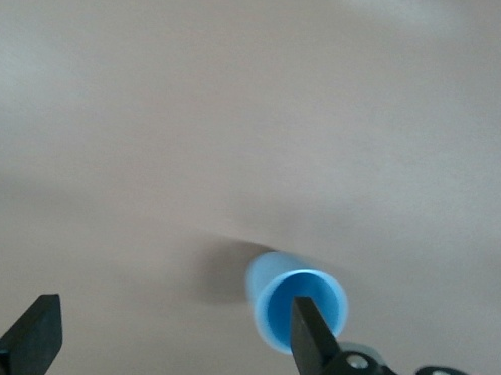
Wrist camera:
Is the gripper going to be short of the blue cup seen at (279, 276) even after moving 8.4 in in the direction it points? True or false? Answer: false
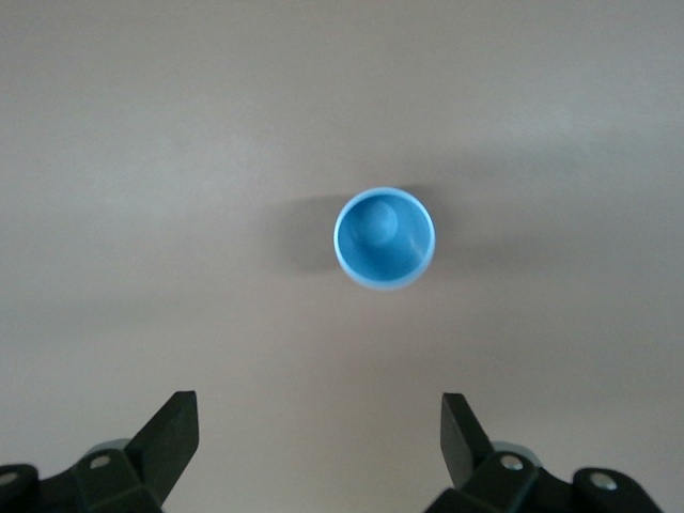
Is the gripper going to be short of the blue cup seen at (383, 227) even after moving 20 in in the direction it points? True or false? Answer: false
